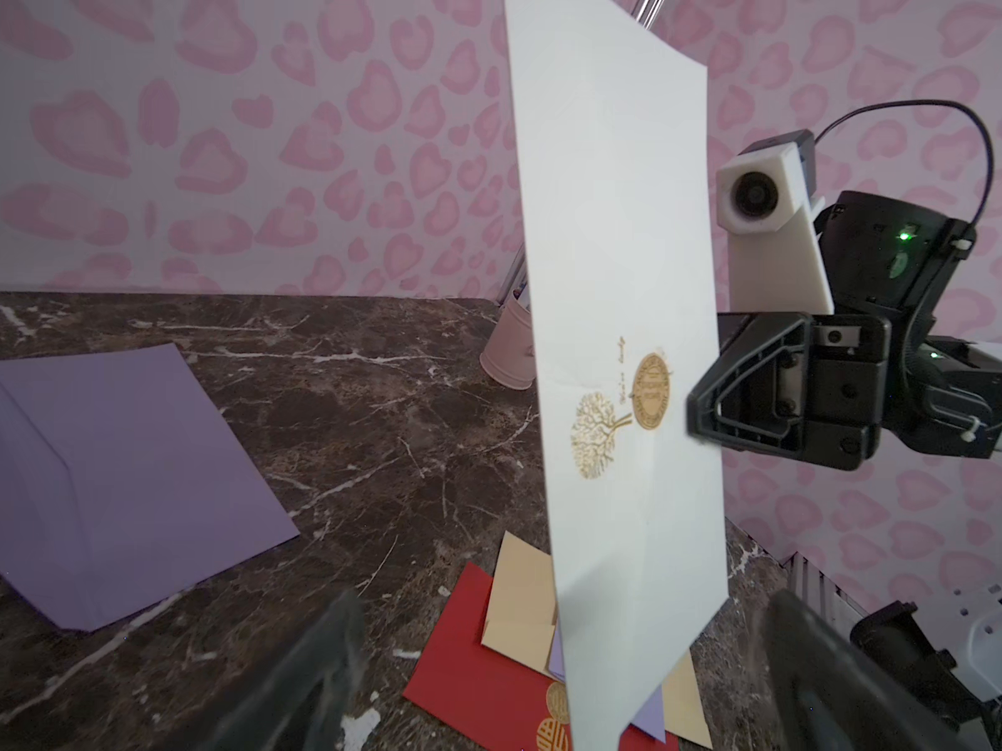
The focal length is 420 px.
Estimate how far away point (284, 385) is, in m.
0.421
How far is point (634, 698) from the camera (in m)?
0.155
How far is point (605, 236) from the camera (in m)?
0.125
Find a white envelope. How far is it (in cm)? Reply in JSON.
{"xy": [610, 95], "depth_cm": 12.3}
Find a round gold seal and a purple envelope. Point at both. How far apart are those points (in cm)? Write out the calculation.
Round gold seal: pixel (652, 379), depth ≈ 14.7 cm
Purple envelope: pixel (126, 499), depth ≈ 27.8 cm
Difference across the image ≈ 32.9 cm
Depth difference = 27.8 − 14.7 = 13.1 cm
Total distance = √(difference across the image² + depth difference²) = √(32.9² + 13.1²) = 35.4 cm
